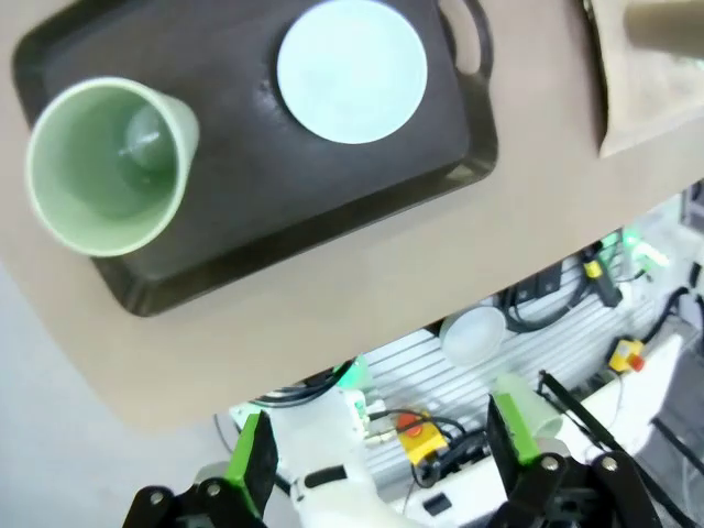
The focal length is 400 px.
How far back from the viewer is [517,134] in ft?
1.28

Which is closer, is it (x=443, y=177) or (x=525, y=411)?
(x=443, y=177)

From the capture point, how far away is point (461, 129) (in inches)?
14.59

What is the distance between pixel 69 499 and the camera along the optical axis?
3.777 feet

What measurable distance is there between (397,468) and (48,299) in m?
0.75

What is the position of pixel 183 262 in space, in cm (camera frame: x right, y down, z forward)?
(-15.8, -0.8, 35.4)

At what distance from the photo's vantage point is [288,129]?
0.33 metres

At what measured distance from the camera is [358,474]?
48.8 centimetres

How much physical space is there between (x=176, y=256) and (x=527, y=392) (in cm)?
66.9

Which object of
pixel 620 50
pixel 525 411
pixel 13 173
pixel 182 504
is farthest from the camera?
pixel 525 411

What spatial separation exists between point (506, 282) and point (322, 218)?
0.25 metres

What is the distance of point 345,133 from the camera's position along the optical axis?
0.29 metres

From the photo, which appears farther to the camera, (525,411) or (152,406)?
(525,411)

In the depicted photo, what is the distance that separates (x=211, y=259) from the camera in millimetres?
360

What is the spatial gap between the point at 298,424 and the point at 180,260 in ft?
1.10

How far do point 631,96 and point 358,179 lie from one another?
0.38 metres

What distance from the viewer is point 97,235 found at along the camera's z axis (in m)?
0.18

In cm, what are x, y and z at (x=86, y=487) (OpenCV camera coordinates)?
(-103.2, 84.6, 114.3)

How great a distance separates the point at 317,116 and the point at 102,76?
0.19m

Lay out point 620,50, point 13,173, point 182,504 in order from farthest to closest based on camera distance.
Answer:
point 620,50 → point 13,173 → point 182,504

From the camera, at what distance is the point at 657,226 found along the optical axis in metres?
0.69

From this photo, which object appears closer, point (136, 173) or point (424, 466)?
point (136, 173)

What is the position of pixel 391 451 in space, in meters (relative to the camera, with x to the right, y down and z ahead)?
(0.082, 0.378, 0.775)
